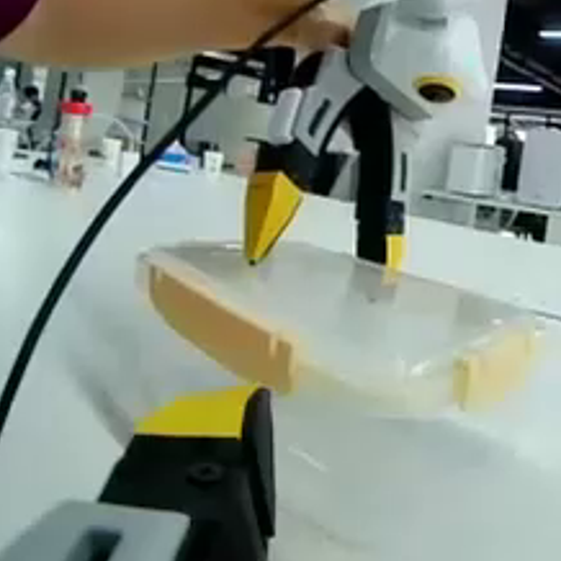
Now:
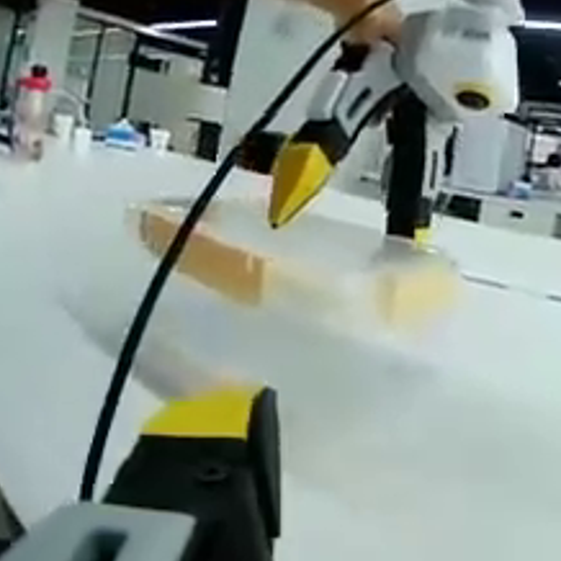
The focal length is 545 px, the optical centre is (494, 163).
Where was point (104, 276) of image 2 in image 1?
[127, 325]
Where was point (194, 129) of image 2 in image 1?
[253, 149]
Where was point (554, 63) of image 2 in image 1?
out of view
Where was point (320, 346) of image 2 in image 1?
[373, 415]
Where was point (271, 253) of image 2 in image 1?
[302, 326]
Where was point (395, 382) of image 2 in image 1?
[463, 464]
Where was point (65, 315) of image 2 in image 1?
[74, 377]
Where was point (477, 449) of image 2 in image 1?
out of view
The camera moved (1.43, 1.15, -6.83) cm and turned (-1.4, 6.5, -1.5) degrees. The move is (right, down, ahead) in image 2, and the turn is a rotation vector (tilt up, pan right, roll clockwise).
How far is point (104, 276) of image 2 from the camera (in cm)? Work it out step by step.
Match in image 1: (127, 325)
Lens distortion: too large to triangulate
Depth by eye ≈ 36.8 cm
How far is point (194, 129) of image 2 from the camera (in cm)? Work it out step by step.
Match in image 1: (253, 149)
Lens distortion: too large to triangulate
Depth by eye ≈ 392.0 cm
